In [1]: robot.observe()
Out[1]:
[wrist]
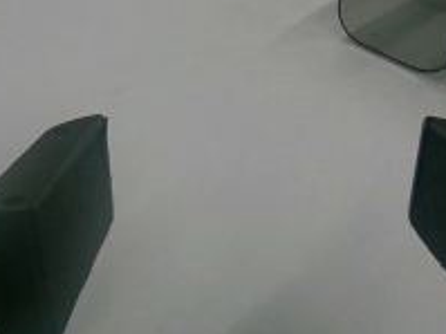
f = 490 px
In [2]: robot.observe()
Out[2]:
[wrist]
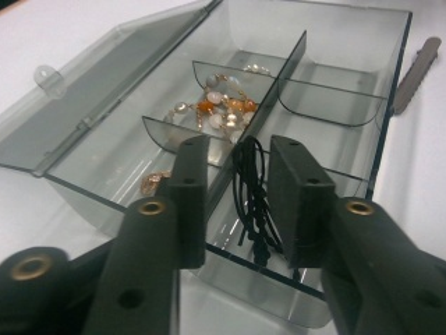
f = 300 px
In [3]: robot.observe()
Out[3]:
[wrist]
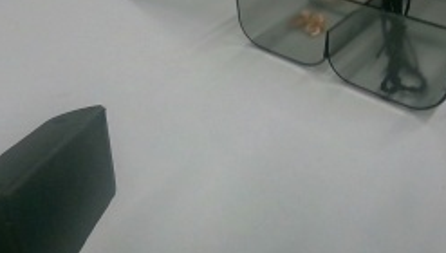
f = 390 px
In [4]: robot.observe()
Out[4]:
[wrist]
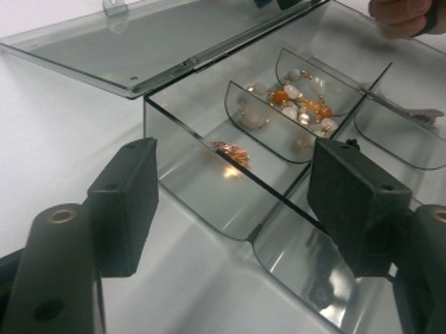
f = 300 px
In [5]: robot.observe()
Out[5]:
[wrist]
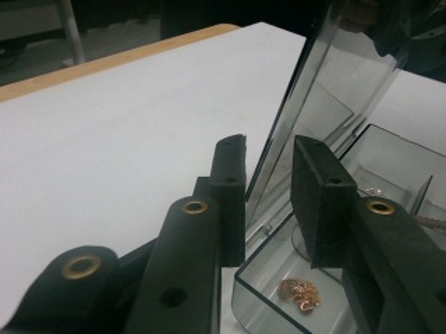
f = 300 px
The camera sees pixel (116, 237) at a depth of 20.3 cm.
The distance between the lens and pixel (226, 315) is 16.7 cm.
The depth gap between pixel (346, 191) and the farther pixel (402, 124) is 25.8 cm.
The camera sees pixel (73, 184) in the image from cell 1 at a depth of 8.4 cm.
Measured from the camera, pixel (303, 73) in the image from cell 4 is 19.4 cm away.
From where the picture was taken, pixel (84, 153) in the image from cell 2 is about 14.1 cm away.
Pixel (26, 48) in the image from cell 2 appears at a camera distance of 29.6 cm.
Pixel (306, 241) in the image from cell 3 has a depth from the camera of 13.5 cm.
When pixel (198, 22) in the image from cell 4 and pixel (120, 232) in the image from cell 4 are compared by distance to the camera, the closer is pixel (120, 232) in the image from cell 4.
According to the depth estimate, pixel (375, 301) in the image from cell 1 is 13.4 cm from the camera.
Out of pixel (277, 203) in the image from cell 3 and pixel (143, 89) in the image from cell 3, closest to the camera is pixel (277, 203) in the image from cell 3.
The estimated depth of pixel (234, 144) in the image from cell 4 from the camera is 16.6 cm.
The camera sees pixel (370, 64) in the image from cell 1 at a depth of 21.7 cm.
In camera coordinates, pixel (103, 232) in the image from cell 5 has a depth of 20.5 cm.
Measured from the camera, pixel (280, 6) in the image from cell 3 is 19.7 cm away.
